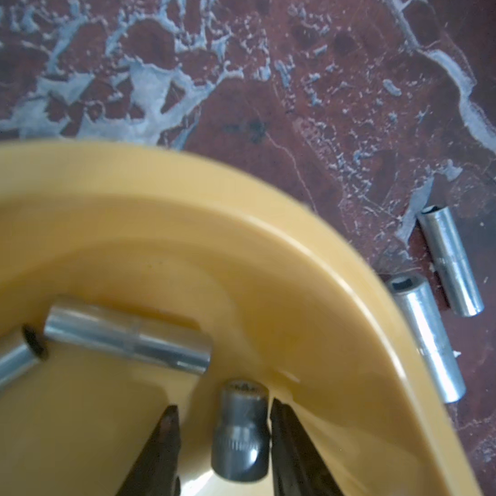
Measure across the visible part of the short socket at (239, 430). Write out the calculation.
Actual size ~ 1.6 cm
Endpoints: (214, 430), (269, 432)
Apparent size = sqrt((269 - 214)**2 + (432 - 430)**2) = 55 px
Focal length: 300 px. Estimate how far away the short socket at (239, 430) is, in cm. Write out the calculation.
Distance = focal length * actual size / apparent size = 300 * 1.6 / 55 = 8.7 cm
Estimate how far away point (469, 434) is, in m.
0.144
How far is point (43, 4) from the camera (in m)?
0.090
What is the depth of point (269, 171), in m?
0.113
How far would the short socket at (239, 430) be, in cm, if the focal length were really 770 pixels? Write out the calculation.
Distance = focal length * actual size / apparent size = 770 * 1.6 / 55 = 22.4 cm
